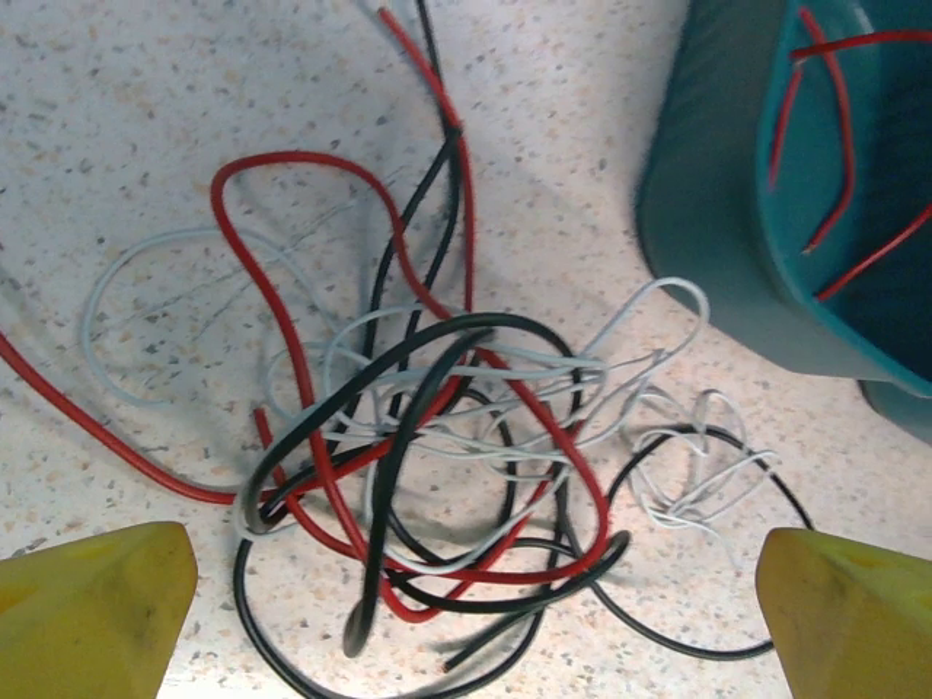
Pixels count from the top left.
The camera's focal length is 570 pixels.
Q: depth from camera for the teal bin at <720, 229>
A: around 7.6 inches
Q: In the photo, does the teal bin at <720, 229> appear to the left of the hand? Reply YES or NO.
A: NO
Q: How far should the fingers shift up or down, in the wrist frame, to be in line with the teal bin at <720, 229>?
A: up: 0.9 inches
